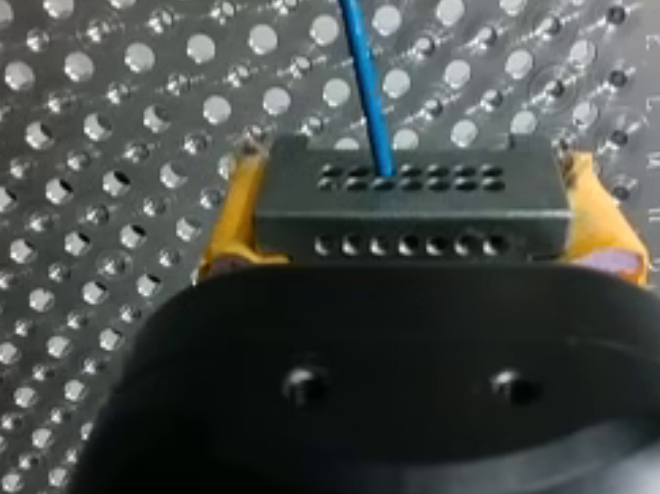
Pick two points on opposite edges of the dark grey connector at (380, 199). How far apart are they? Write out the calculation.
Actual span ≈ 4.3 cm
Opposite edges: (256, 199), (566, 199)
Span in pixels = 566 − 256 = 310 px
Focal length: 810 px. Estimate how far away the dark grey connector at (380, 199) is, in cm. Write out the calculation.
Depth = focal length × actual span ÷ span in pixels = 810 × 4.3 ÷ 310 = 11.2 cm
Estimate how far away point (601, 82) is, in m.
0.266
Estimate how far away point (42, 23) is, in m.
0.258
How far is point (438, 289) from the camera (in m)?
0.077
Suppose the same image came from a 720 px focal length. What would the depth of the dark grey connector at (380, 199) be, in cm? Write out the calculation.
Depth = focal length × actual span ÷ span in pixels = 720 × 4.3 ÷ 310 = 10.0 cm
